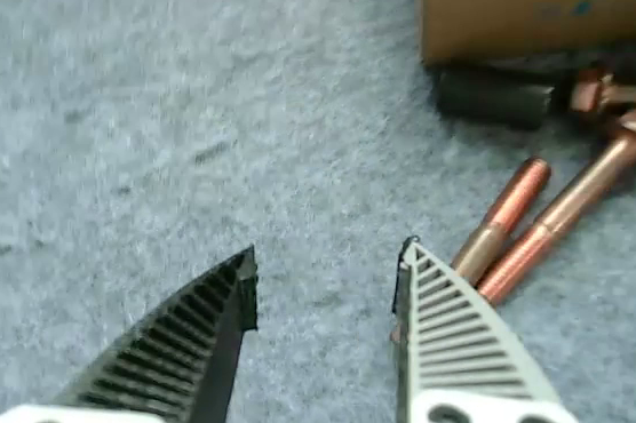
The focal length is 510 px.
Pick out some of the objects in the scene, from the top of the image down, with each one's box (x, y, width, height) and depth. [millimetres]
black cylinder: [436, 64, 122, 66]; 164 mm
copper bolt: [451, 158, 100, 128]; 162 mm

